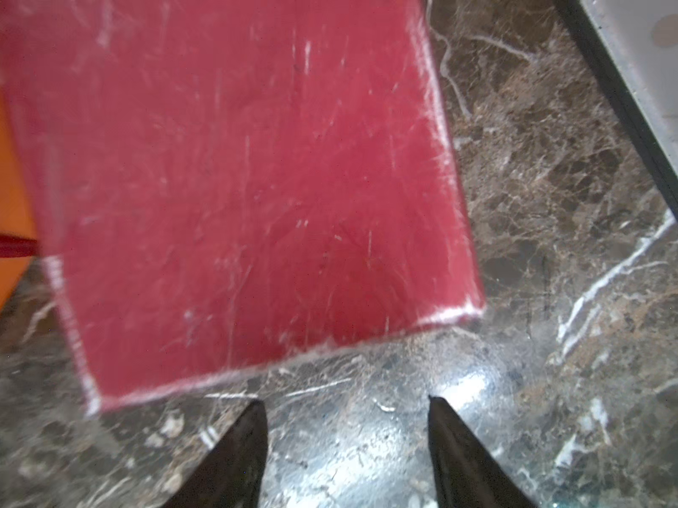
is point (310,157) behind point (619,186) depth-wise
a) Yes
b) No
b) No
is point (208,210) behind point (505,365) depth-wise
a) No
b) Yes
a) No
is point (246,52) behind point (441,339) depth-wise
a) No
b) Yes
a) No
is the camera less than 20cm away from the dark red box at (241,189)
a) No
b) Yes
b) Yes
What's the distance between point (364,74) and point (441,339)?
a) 13.5cm
b) 6.4cm
a) 13.5cm
Point (364,74) — depth?
a) 8.1cm
b) 14.9cm
a) 8.1cm
